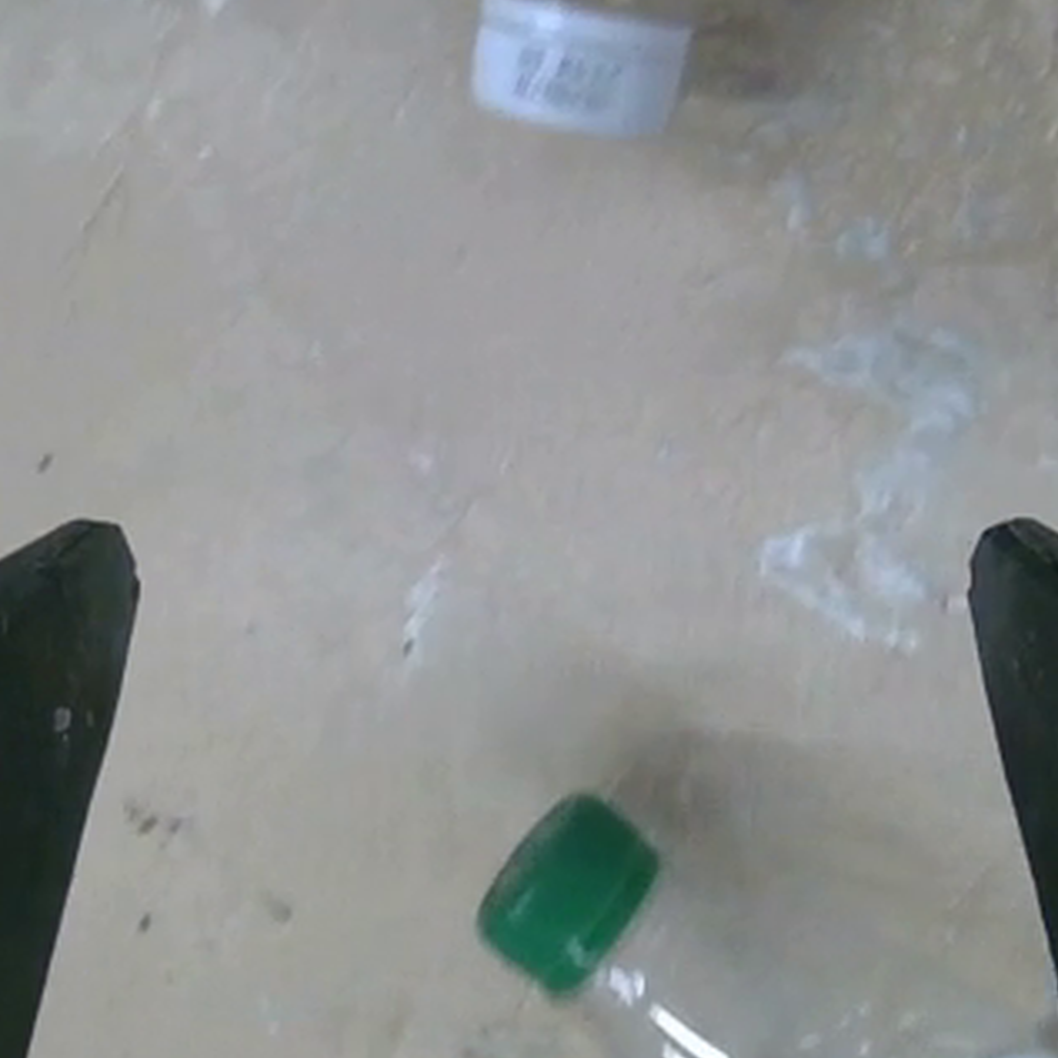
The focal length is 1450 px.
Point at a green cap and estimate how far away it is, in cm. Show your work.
Position in the image: (572, 882)
Opposite edges: (513, 966), (623, 819)
Size in pixels = √((623 - 513)² + (966 - 819)²) = 184 px
Physical size ≈ 3.0 cm
Depth = focal length · physical size / size in pixels = 1450 · 3.0 / 184 = 23.6 cm
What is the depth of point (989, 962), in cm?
27.3
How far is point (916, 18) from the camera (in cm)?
22.9
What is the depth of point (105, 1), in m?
0.258
